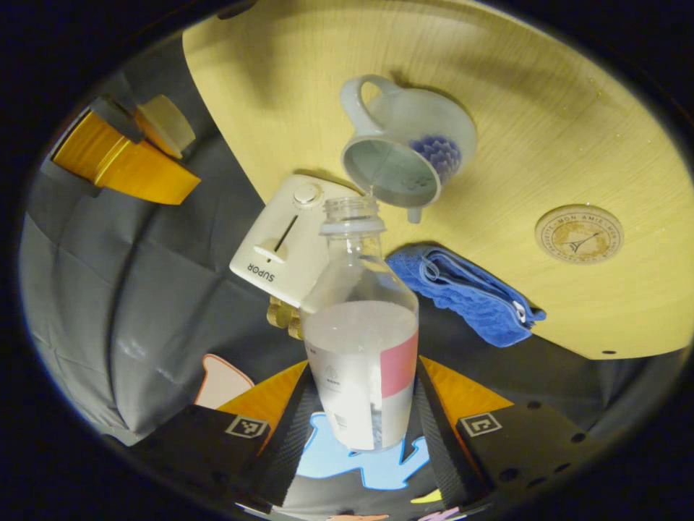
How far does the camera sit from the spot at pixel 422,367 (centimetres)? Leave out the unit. 11.7
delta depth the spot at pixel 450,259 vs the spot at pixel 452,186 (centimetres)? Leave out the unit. 10.6
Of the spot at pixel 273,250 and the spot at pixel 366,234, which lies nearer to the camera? spot at pixel 366,234
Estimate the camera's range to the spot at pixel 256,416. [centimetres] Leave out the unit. 7.1
